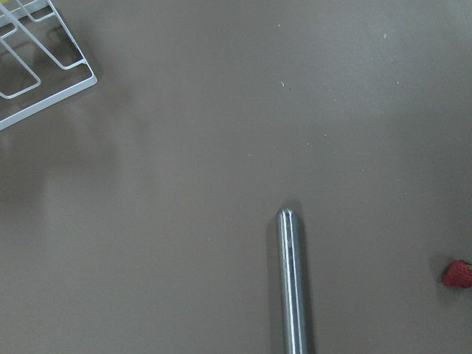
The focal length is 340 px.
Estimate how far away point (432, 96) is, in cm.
44.9
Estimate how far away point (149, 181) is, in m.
0.39
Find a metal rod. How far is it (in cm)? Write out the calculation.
Pixel: (287, 220)
Endpoints: (281, 282), (301, 280)
Size in the image = sqrt((301 - 281)^2 + (282 - 280)^2) = 20 px
Physical size: about 2.1 cm
Depth = focal length * physical size / size in the image = 340 * 2.1 / 20 = 35.7 cm
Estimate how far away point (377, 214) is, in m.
0.41
